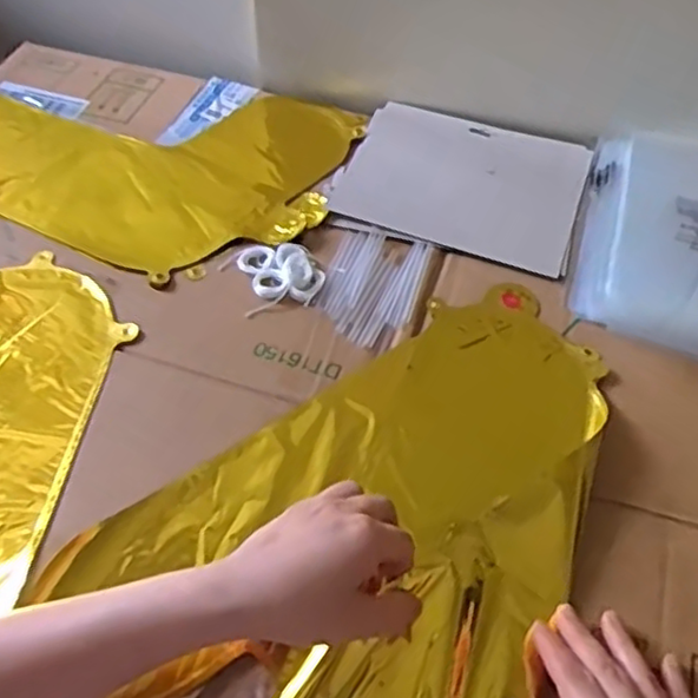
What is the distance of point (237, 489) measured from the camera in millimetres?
489

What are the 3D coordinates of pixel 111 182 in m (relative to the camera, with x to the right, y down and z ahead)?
(-0.201, -0.142, 0.645)

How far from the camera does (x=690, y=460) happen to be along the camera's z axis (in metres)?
0.513

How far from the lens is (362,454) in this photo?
0.505m

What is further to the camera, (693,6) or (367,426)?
(693,6)

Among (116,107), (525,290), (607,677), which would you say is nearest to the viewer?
(607,677)

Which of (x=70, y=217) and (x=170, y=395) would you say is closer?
(x=170, y=395)

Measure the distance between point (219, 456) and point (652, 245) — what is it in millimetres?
366

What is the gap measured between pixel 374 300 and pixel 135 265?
0.634ft

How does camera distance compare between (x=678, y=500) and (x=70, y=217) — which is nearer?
(x=678, y=500)

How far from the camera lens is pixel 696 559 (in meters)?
0.469

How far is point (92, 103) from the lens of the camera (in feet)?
2.407

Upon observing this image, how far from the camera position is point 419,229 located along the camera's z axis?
2.050 feet

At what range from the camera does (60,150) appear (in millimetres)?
690

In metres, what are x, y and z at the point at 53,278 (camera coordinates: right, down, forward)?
(-0.227, -0.054, 0.591)

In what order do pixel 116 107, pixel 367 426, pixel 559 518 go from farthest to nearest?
pixel 116 107 > pixel 367 426 > pixel 559 518

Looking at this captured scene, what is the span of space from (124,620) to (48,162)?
46.3 cm

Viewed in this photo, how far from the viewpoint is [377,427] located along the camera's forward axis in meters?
0.515

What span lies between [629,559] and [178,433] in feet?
0.951

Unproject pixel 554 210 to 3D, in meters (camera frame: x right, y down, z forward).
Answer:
(0.172, -0.117, 0.647)

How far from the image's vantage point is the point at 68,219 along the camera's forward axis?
634 mm

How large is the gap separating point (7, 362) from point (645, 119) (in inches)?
22.68

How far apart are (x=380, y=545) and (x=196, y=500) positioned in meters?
0.132
